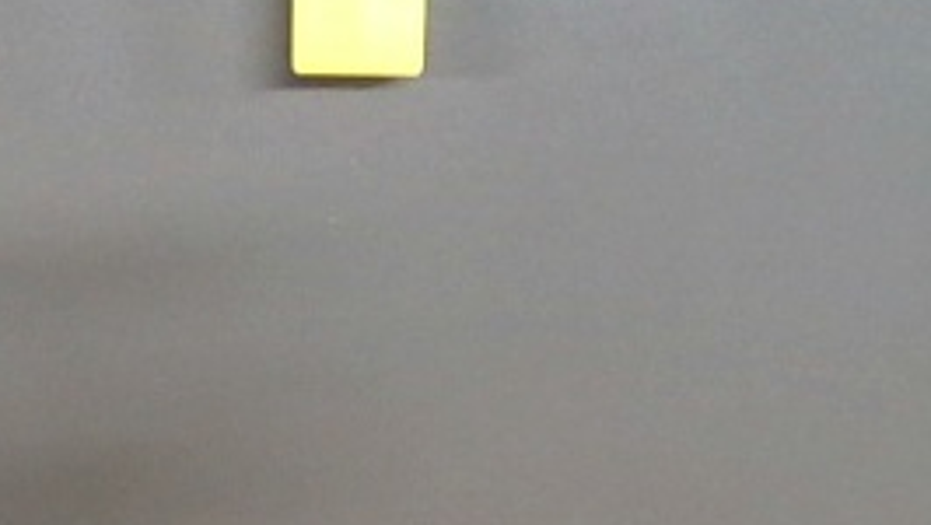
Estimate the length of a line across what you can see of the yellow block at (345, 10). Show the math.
True size ~ 4.9 cm
Edges: (295, 10), (425, 10)
Apparent size = 425 - 295 = 130 px
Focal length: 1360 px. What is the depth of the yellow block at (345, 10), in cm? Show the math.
Depth = focal length * true size / apparent size = 1360 * 4.9 / 130 = 51.3 cm
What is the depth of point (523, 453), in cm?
60.4
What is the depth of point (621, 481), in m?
0.61
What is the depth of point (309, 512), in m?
0.61
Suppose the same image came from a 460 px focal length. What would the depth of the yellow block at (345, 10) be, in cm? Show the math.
Depth = focal length * true size / apparent size = 460 * 4.9 / 130 = 17.3 cm
